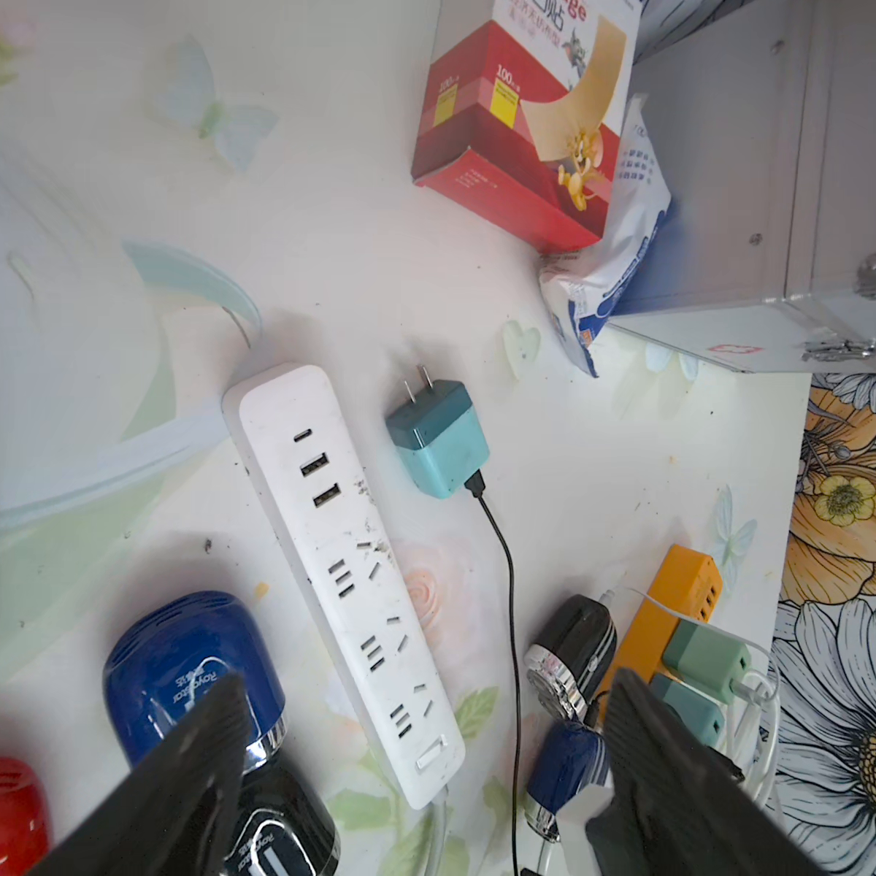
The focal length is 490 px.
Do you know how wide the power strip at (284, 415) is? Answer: 4.3 cm.
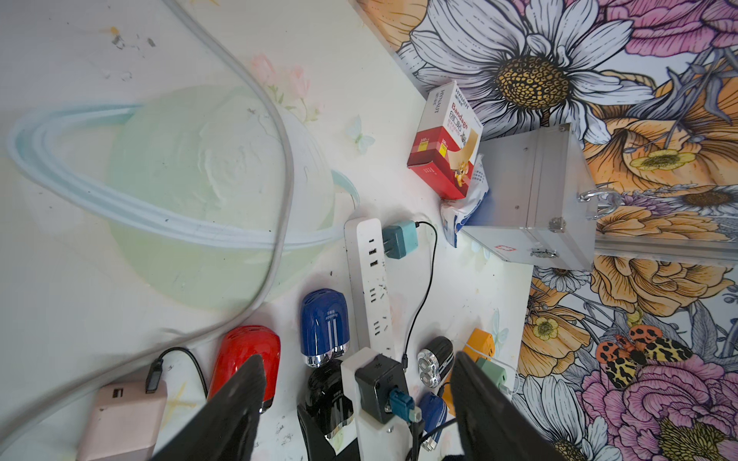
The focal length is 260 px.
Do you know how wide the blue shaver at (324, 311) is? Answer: 5.1 cm.
